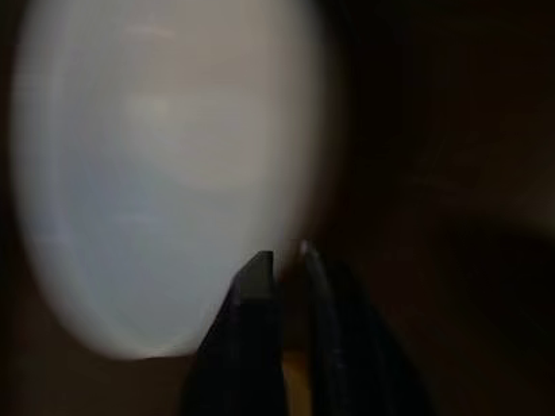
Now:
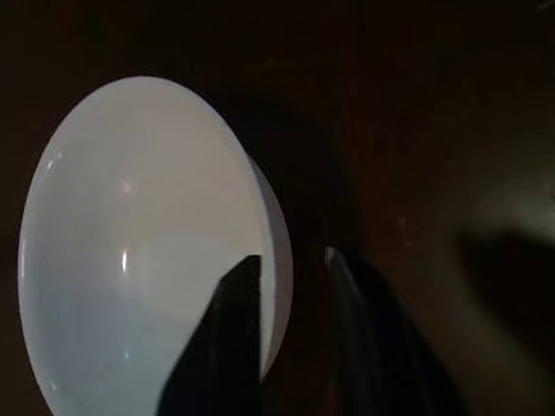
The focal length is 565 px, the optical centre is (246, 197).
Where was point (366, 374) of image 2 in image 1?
on the gripper
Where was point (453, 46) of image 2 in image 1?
out of view
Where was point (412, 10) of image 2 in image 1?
out of view
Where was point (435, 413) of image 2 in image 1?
on the gripper
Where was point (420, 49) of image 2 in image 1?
out of view
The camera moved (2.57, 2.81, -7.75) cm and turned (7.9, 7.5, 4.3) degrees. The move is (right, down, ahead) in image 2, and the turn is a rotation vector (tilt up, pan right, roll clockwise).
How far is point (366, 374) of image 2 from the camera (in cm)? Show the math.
Same point in image 1: it moves with the camera, so can't triangulate
Estimated depth ≈ 7.5 cm
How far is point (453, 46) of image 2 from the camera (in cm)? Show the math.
Same point in image 1: out of view, so can't triangulate
Estimated depth ≈ 17.7 cm
